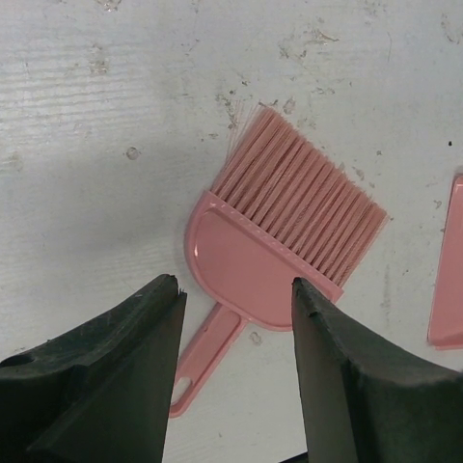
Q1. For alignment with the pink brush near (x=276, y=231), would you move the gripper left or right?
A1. right

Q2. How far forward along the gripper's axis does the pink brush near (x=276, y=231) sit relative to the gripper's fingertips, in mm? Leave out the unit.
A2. 93

